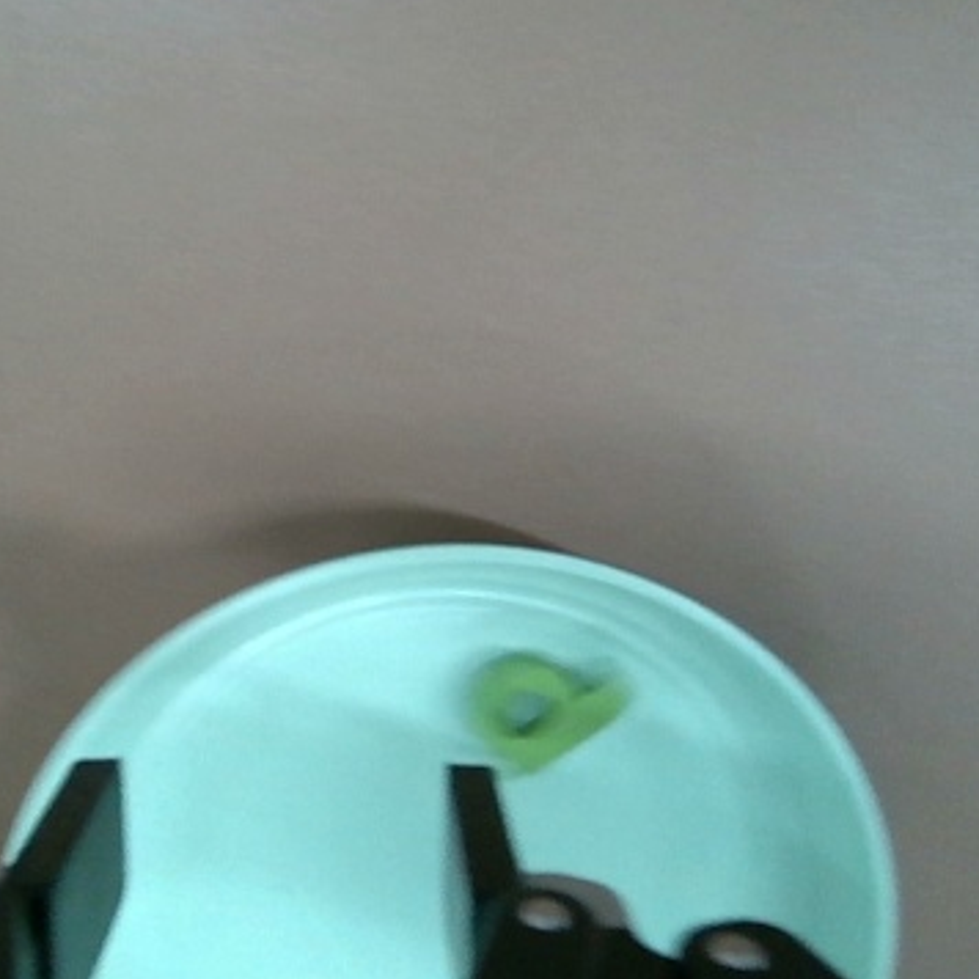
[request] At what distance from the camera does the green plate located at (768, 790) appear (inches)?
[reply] Approximately 9.5 inches.
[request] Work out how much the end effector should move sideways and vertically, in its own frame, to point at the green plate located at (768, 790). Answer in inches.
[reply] Shift 4.1 inches right and 1.2 inches down.
